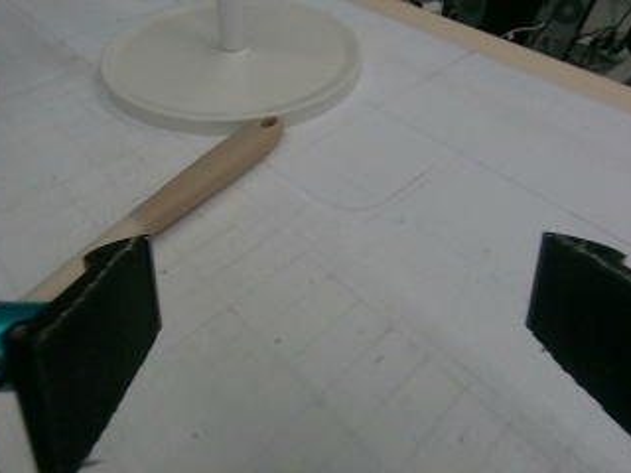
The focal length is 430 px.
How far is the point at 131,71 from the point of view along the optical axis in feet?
1.040

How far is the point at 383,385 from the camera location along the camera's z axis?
0.175 meters

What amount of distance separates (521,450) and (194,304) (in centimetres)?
14.5

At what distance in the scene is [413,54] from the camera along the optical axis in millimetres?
366

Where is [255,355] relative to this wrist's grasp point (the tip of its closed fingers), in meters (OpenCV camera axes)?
(-0.030, 0.044, 0.069)

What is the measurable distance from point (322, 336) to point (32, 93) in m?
0.292

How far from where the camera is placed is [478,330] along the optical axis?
0.193 meters

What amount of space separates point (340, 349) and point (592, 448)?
0.099m

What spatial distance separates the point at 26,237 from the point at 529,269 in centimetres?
26.0

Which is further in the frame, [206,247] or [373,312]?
[206,247]

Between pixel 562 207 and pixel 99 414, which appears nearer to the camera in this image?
pixel 99 414

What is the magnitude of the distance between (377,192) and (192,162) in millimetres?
108

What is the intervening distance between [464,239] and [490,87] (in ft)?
0.540

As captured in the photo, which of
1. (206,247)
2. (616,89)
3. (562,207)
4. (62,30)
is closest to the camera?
(206,247)

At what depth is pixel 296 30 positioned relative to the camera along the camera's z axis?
36.6 centimetres

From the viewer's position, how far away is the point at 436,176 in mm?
261

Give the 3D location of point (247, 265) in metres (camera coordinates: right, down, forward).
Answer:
(-0.034, 0.014, 0.213)

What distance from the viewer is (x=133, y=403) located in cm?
16.5

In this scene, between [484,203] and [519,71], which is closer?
[484,203]

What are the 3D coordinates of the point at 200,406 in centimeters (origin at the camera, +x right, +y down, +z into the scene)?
(-4.5, 6.7, 16.6)

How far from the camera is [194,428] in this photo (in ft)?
0.526

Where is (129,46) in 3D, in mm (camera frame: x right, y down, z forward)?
(-154, -157, 346)

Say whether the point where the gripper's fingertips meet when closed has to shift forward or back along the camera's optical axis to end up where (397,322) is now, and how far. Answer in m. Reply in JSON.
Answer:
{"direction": "forward", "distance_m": 0.082}

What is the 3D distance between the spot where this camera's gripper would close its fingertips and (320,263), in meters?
0.102

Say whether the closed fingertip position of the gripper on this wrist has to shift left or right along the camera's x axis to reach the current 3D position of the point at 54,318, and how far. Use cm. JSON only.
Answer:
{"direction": "left", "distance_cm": 4.3}

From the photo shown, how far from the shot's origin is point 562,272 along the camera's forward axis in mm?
88

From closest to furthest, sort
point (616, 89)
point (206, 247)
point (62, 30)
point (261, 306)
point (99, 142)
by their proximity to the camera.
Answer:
1. point (261, 306)
2. point (206, 247)
3. point (99, 142)
4. point (616, 89)
5. point (62, 30)
